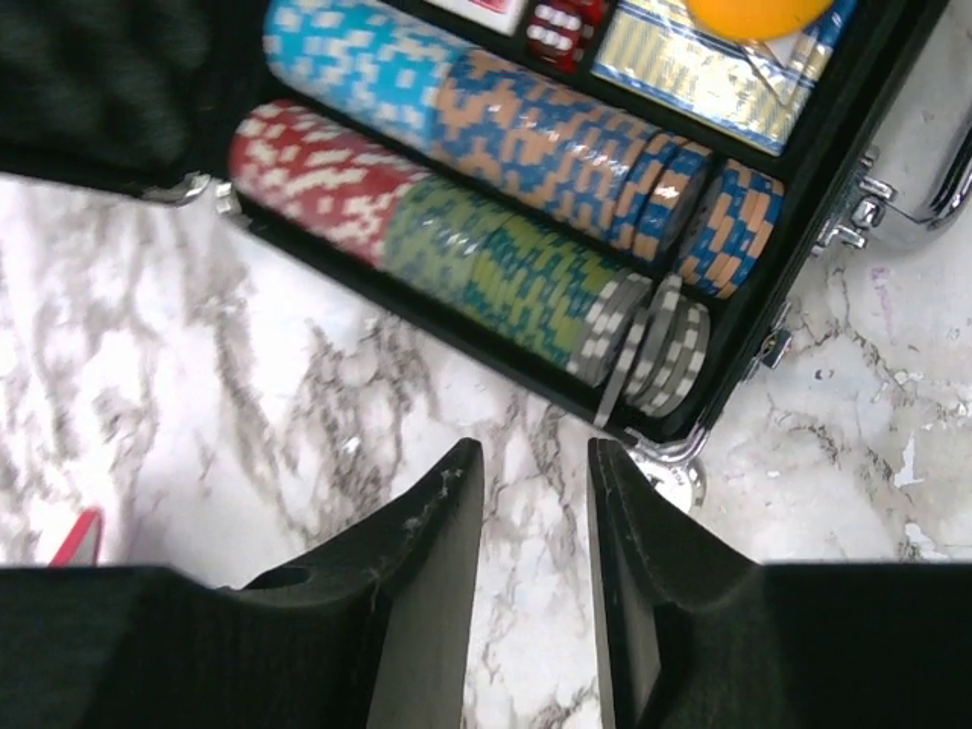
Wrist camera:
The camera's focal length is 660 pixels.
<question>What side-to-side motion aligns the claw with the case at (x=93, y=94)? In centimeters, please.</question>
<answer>Roughly 15.0 cm left.</answer>
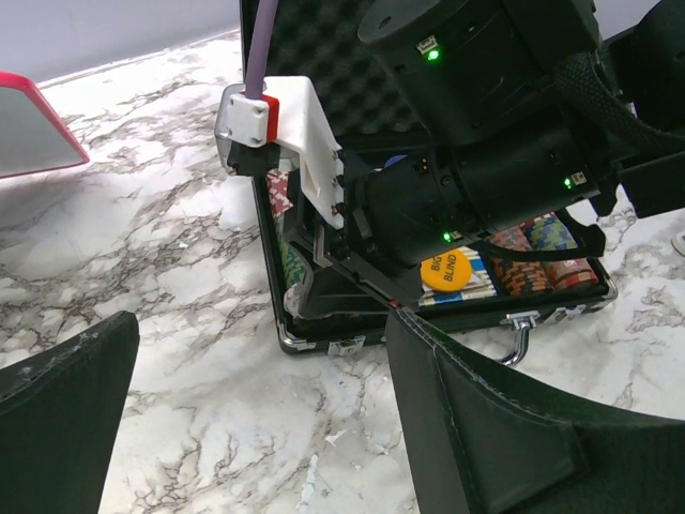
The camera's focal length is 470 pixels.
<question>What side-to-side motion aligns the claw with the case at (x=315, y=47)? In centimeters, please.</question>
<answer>Roughly 3.6 cm right.</answer>
